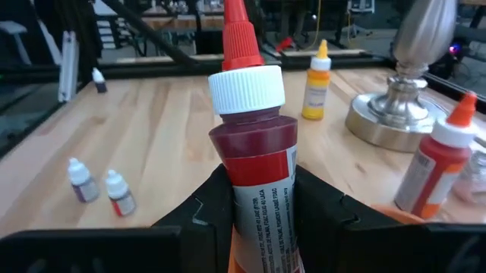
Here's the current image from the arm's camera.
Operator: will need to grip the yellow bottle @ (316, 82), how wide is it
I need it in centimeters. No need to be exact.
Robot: 3 centimeters
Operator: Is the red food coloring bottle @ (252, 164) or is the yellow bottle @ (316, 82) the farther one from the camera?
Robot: the yellow bottle
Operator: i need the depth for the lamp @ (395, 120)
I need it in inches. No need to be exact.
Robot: 13 inches
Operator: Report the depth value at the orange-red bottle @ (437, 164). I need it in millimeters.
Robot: 201 millimeters
